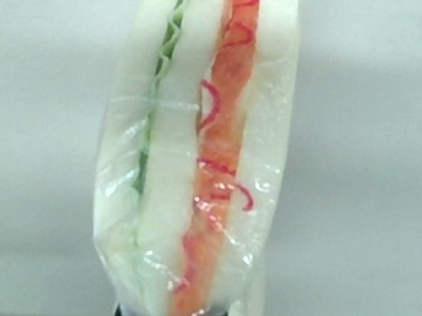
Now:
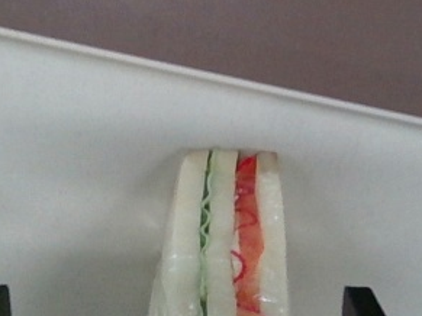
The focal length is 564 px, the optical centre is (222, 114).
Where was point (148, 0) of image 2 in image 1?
out of view
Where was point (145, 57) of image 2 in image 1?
out of view
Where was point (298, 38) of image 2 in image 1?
out of view
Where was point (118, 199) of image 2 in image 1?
hidden
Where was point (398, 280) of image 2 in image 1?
out of view
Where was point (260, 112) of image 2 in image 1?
out of view
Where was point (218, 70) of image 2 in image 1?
out of view
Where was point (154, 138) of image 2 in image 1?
out of view
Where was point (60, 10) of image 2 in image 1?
out of view
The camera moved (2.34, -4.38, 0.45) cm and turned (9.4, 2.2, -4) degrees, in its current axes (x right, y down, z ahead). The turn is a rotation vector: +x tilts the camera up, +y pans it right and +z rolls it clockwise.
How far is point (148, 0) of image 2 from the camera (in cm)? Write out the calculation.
Same point in image 1: out of view, so can't triangulate
Depth ≈ 26.8 cm
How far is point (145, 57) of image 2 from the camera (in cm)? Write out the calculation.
Same point in image 1: out of view, so can't triangulate
Depth ≈ 27.2 cm
